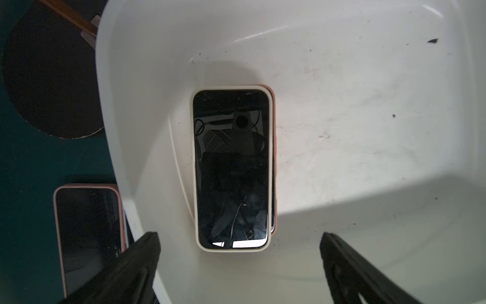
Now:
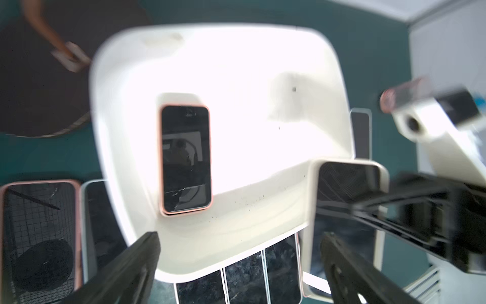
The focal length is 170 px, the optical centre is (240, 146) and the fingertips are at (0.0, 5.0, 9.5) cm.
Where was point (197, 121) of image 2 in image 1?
[260, 100]
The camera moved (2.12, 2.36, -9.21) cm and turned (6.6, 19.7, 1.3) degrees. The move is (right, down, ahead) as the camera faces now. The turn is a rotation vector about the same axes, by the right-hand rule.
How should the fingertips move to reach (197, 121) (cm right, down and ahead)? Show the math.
In image 1: (260, 100)
Lens distortion: small
Corrected for the turn = (260, 100) rotated by (-6.6, -19.7, -1.3) degrees = (200, 120)
Disparity in x = 200 - 197 = 3 px, too small to triangulate
Estimated depth ≈ 25.3 cm
Right of the camera = (x - centre x) × depth / focal length = (197 - 240) × 25.3 / 170 = -6.4 cm
Down from the camera = (y - centre y) × depth / focal length = (121 - 146) × 25.3 / 170 = -3.7 cm
Offset = (right, down, depth) - fingertips = (-6.4, -3.7, 25.3) - (0.0, 5.0, 9.5) = (-6.4, -8.7, 15.8) cm
Would the fingertips close on that exact spot? no
